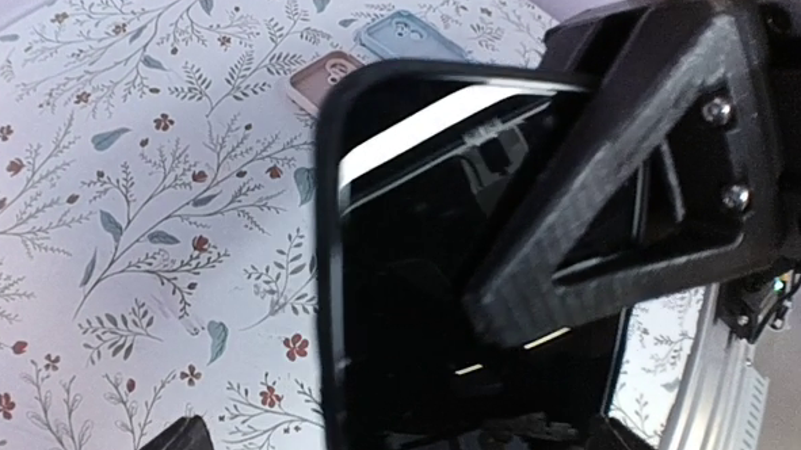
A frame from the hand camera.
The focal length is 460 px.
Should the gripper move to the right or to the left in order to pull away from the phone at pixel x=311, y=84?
right
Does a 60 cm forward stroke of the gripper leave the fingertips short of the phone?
no
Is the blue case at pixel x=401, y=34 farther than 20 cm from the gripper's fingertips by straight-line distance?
yes
